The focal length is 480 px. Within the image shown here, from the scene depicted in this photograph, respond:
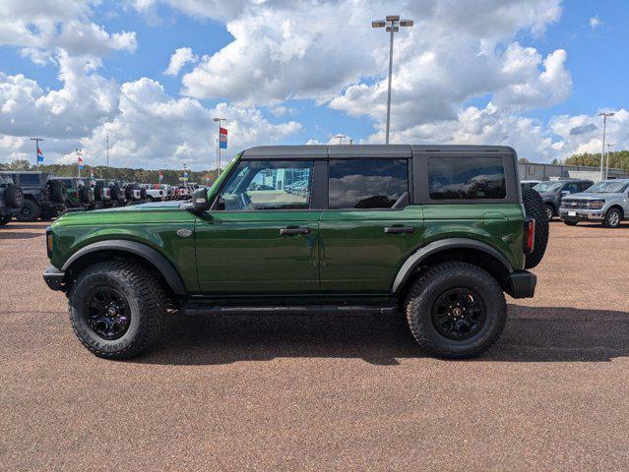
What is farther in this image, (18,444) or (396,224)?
(396,224)

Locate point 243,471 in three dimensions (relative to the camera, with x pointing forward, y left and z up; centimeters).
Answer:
(260, 38, -126)

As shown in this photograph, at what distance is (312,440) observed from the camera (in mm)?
2914

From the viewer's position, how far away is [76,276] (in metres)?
4.45

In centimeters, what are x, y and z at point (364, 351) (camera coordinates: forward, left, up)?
(442, -46, -106)

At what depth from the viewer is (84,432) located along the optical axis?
2994 mm

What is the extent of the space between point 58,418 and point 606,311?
5.82 meters

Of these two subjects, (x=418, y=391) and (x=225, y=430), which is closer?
(x=225, y=430)

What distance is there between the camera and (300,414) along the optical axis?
127 inches

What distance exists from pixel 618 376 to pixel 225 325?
363 cm

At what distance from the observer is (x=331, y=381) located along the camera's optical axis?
376 centimetres

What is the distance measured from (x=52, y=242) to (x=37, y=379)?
1.20m

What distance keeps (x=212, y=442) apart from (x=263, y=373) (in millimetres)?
1049

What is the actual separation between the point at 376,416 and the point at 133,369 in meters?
2.09

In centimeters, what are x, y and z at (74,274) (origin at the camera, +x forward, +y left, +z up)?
(444, 220, -36)

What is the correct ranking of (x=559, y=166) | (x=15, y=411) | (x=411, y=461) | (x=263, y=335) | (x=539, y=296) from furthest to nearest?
(x=559, y=166) > (x=539, y=296) > (x=263, y=335) > (x=15, y=411) > (x=411, y=461)

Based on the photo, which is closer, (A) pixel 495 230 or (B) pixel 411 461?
(B) pixel 411 461

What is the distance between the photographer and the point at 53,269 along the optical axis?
14.2ft

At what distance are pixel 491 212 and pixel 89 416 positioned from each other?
11.4 ft

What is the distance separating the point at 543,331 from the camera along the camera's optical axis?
16.3 feet

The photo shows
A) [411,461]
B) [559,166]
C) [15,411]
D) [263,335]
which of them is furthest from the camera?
[559,166]

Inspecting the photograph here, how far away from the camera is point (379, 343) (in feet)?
15.2

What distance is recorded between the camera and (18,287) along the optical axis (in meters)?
7.05
